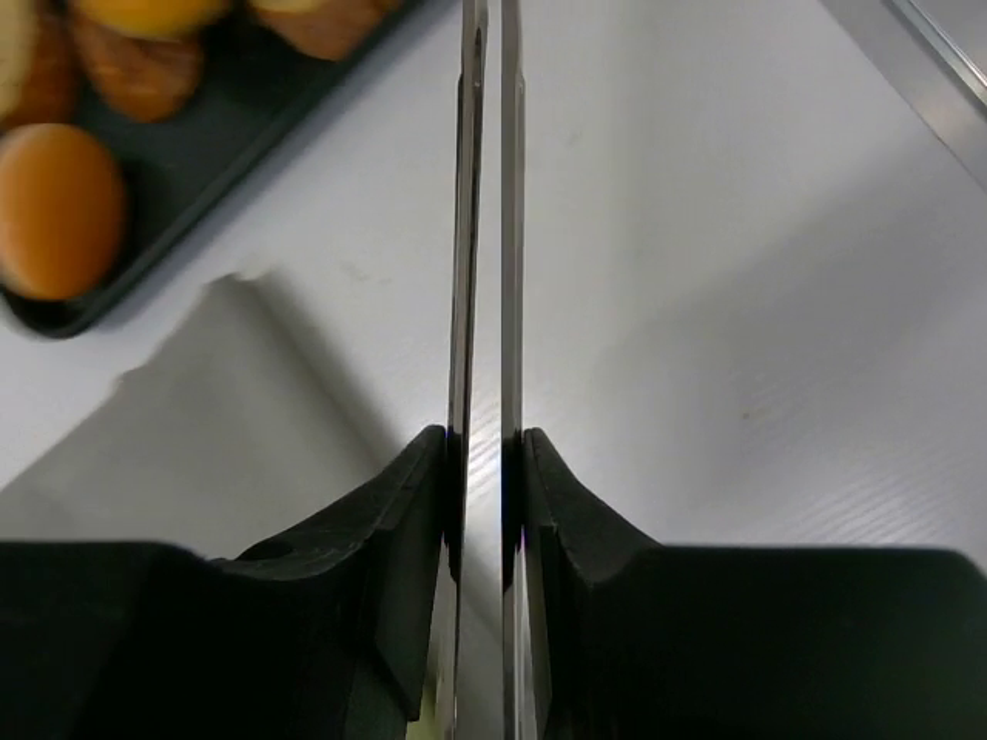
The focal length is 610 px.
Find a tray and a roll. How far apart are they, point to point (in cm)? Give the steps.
Tray: pixel (230, 124), depth ≈ 30.2 cm
Roll: pixel (59, 210), depth ≈ 28.7 cm
Offset across the image ≈ 8.9 cm
Depth offset = 30.2 − 28.7 = 1.5 cm
Straight-line distance = √(offset across the image² + depth offset²) = √(8.9² + 1.5²) = 9.0 cm
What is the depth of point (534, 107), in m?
0.272
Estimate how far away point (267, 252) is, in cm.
30.0
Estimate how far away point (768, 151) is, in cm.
25.2
